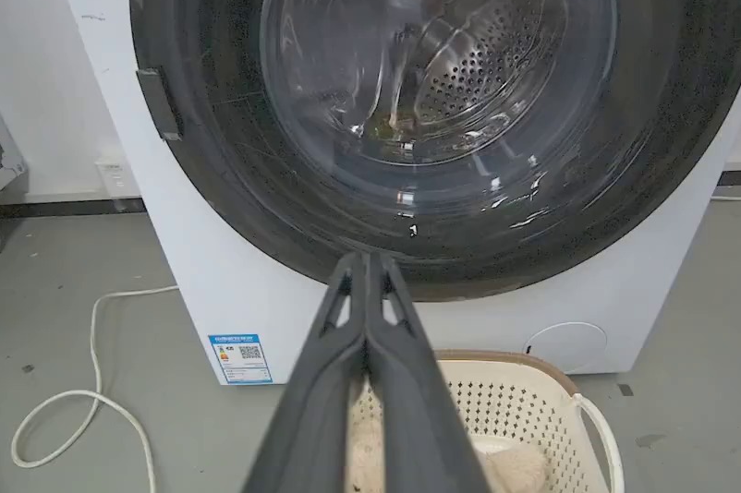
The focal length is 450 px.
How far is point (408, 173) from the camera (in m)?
0.498
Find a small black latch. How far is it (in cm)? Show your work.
Position in the image: (166, 121)
Edge pixels: (146, 68), (174, 140)
Apparent size = sqrt((174 - 146)^2 + (140 - 68)^2) = 77 px
Actual size: about 6.2 cm
Depth = focal length * actual size / apparent size = 450 * 6.2 / 77 = 36.2 cm
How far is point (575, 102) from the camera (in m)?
0.430
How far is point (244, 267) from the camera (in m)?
0.529
